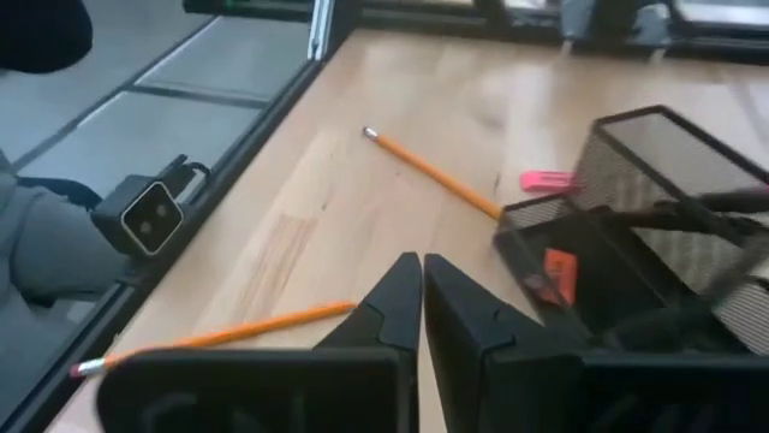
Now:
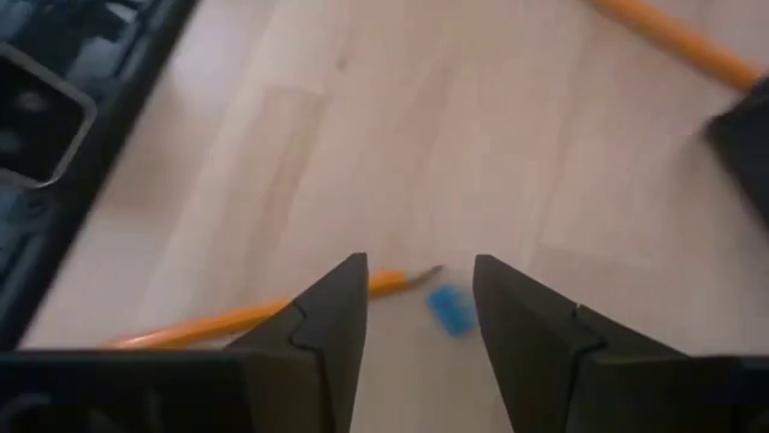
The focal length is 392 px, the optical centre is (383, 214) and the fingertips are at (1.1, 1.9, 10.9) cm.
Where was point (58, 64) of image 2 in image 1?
[173, 193]
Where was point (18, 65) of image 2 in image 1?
[164, 190]
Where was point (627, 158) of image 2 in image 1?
[459, 251]
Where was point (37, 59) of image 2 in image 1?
[168, 189]
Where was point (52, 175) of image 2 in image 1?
[157, 249]
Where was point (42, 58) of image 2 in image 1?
[170, 189]
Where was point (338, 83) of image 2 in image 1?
[321, 216]
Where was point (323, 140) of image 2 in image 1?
[311, 242]
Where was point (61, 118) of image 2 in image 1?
[169, 220]
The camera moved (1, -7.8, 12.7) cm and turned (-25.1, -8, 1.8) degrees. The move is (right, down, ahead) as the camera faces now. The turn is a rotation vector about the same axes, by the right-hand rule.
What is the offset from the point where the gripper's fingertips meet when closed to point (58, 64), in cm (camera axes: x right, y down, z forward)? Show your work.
Same point in image 1: (173, 193)
Lens distortion: small
Corrected for the turn = (173, 193) rotated by (25.1, 8, -1.8) degrees = (216, 19)
Disparity in x = 216 - 58 = 158 px
Pixels from centre = 216 - 383 = -167 px
Depth = (focal length · move right - pixels from centre · move ahead) / disparity = (392 · 1 - (-167) · 12.7) / 158 = (392 - (-2120.9)) / 158 = 2512.9 / 158 = 15.9 cm
Right of the camera ≈ -13.4 cm
Down from the camera ≈ -6.2 cm
From the fingertips = (right, down, depth) - fingertips = (-13.4, -6.2, 15.9) - (1.1, 1.9, 10.9) = (-14.5, -8.1, 5.0) cm
Between the fingers? no
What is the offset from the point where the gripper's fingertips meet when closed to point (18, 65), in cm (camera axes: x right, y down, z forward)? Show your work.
Same point in image 1: (164, 190)
Lens distortion: small
Corrected for the turn = (164, 190) rotated by (25.1, 8, -1.8) degrees = (206, 16)
Disparity in x = 206 - 18 = 188 px
Pixels from centre = 206 - 383 = -177 px
Depth = (focal length · move right - pixels from centre · move ahead) / disparity = (392 · 1 - (-177) · 12.7) / 188 = (392 - (-2247.9)) / 188 = 2639.9 / 188 = 14.0 cm
Right of the camera ≈ -13.2 cm
Down from the camera ≈ -5.4 cm
From the fingertips = (right, down, depth) - fingertips = (-13.2, -5.4, 14.0) - (1.1, 1.9, 10.9) = (-14.3, -7.3, 3.1) cm
Between the fingers? no
